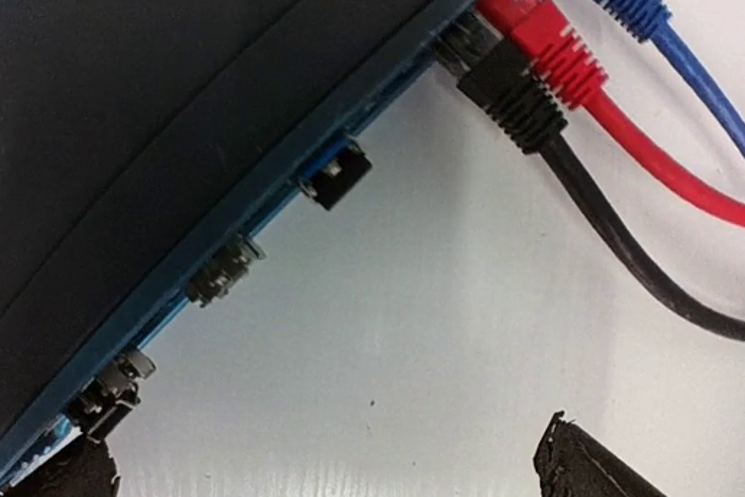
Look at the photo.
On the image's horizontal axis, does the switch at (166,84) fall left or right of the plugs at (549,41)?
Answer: Left
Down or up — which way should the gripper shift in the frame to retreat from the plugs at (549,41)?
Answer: Down
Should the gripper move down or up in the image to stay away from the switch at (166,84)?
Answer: Down
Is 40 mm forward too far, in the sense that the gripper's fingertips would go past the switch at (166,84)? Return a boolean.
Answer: True
